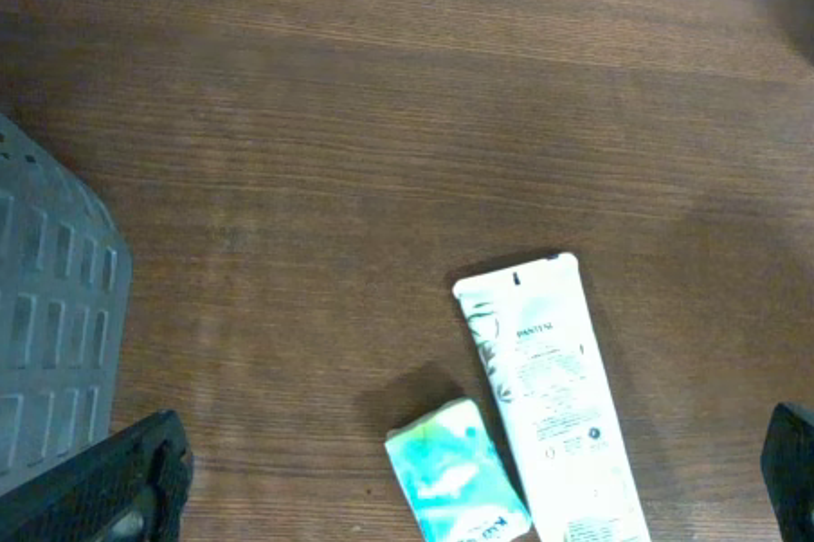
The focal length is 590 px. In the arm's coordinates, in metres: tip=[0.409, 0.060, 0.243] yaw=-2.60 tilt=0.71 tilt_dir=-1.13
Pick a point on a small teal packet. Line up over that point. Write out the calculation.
Small teal packet: pixel (465, 501)
Where the gripper would land: (444, 401)
Gap right in the picture ≈ 0.012 m
Gap up in the picture ≈ -0.050 m
Picture right, in the arm's axes = (cos(yaw), sin(yaw)) = (cos(-2.60), sin(-2.60)) = (-0.857, -0.516)
Picture up, in the arm's axes = (-sin(yaw), cos(yaw)) = (0.516, -0.857)
Move = gap right × picture right + gap up × picture up = 0.012 × (-0.857, -0.516) + (-0.050) × (0.516, -0.857) = (-0.036, 0.037) m
Target = tip + move = (0.409, 0.060) + (-0.036, 0.037) = (0.373, 0.097) m
Length of the move = √((-0.036)² + 0.037²) = 0.052 m
Already lined up (within 0.02 m)? 0.052 ≥ 0.02, so no
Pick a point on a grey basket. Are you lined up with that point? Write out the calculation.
Grey basket: pixel (17, 256)
Where the gripper would land: (444, 401)
Gap right in the picture ≈ -0.162 m
Gap up in the picture ≈ 0.053 m
Picture right, in the arm's axes = (cos(yaw), sin(yaw)) = (cos(-2.60), sin(-2.60)) = (-0.857, -0.516)
Picture up, in the arm's axes = (-sin(yaw), cos(yaw)) = (0.516, -0.857)
Move = gap right × picture right + gap up × picture up = -0.162 × (-0.857, -0.516) + 0.053 × (0.516, -0.857) = (0.166, 0.038) m
Target = tip + move = (0.409, 0.060) + (0.166, 0.038) = (0.575, 0.098) m
Length of the move = √(0.166² + 0.038²) = 0.170 m
Lined up (within 0.02 m)? 0.170 ≥ 0.02, so no
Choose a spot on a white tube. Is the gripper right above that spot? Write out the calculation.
White tube: pixel (524, 303)
Where the gripper would land: (444, 401)
Gap right in the picture ≈ 0.045 m
Gap up in the picture ≈ 0.055 m
Picture right, in the arm's axes = (cos(yaw), sin(yaw)) = (cos(-2.60), sin(-2.60)) = (-0.857, -0.516)
Picture up, in the arm's axes = (-sin(yaw), cos(yaw)) = (0.516, -0.857)
Move = gap right × picture right + gap up × picture up = 0.045 × (-0.857, -0.516) + 0.055 × (0.516, -0.857) = (-0.010, -0.070) m
Target = tip + move = (0.409, 0.060) + (-0.010, -0.070) = (0.399, -0.010) m
Length of the move = √((-0.010)² + (-0.070)²) = 0.071 m
Lined up (within 0.02 m)? 0.071 ≥ 0.02, so no
